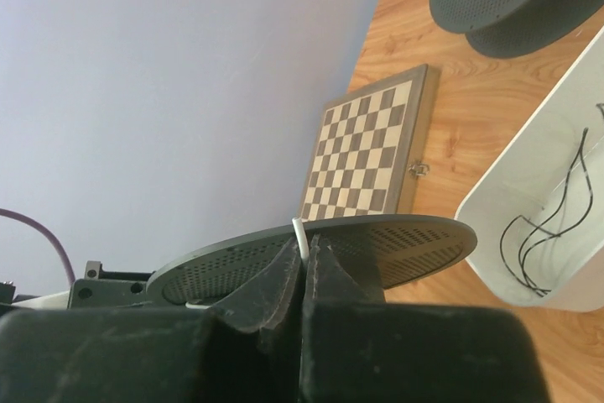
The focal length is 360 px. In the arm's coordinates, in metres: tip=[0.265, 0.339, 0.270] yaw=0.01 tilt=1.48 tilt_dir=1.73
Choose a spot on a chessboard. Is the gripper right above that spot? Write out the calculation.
Chessboard: at (366, 168)
Where the gripper would land: (557, 302)
Gap right in the picture ≈ -0.224 m
Gap up in the picture ≈ 0.250 m
Picture right, in the arm's axes = (cos(yaw), sin(yaw)) = (cos(0.01), sin(0.01)) = (1.000, 0.010)
Picture up, in the arm's axes = (-sin(yaw), cos(yaw)) = (-0.010, 1.000)
Move = gap right · picture right + gap up · picture up = -0.224 · (1.000, 0.010) + 0.250 · (-0.010, 1.000) = (-0.227, 0.248) m
Goal = tip + move = (0.265, 0.339) + (-0.227, 0.248) = (0.038, 0.587) m
Length of the move = √((-0.227)² + 0.248²) = 0.336 m
Lined up (within 0.02 m)? 0.336 ≥ 0.02, so no
